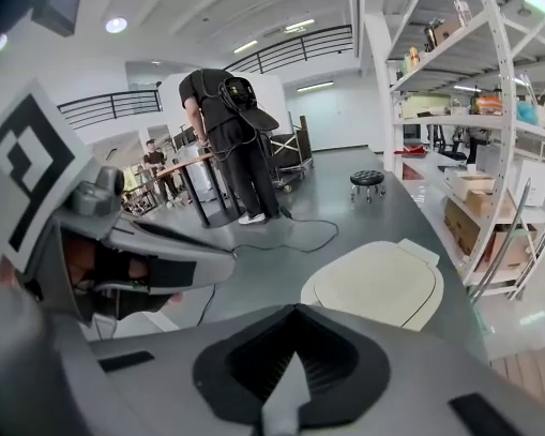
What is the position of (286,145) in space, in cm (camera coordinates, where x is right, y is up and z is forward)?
(20.8, 119.0, 252.6)

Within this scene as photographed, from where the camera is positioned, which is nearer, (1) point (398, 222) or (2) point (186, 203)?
(1) point (398, 222)

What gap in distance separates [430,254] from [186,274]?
1.474 feet

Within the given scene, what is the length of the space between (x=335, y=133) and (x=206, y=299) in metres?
5.485

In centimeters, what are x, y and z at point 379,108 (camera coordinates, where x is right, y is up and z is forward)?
(302.9, 328.4, 365.5)

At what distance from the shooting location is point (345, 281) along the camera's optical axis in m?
0.286

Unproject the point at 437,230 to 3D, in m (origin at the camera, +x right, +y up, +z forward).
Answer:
(1.260, -0.086, 0.877)

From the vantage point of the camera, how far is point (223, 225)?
68.69 inches

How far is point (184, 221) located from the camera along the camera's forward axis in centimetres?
230.8

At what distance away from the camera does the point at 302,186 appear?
220.2cm

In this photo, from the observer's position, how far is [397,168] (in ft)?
5.824

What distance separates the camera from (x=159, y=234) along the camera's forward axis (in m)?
0.122

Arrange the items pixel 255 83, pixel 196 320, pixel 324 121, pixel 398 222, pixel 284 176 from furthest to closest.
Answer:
pixel 324 121 > pixel 255 83 > pixel 284 176 > pixel 398 222 > pixel 196 320

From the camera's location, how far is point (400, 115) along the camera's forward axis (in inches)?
55.79

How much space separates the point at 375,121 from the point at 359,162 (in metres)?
2.524

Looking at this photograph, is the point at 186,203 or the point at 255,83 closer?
the point at 255,83

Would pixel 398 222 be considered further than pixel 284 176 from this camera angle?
No

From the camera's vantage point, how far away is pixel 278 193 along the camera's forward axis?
219.0 cm

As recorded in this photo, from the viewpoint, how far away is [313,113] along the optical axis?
461.2 centimetres

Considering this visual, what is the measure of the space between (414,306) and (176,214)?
10.916 ft

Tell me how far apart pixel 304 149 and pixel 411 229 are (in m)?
2.452

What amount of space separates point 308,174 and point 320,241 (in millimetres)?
1993

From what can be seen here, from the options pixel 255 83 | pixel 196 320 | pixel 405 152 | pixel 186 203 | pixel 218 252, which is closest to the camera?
pixel 218 252
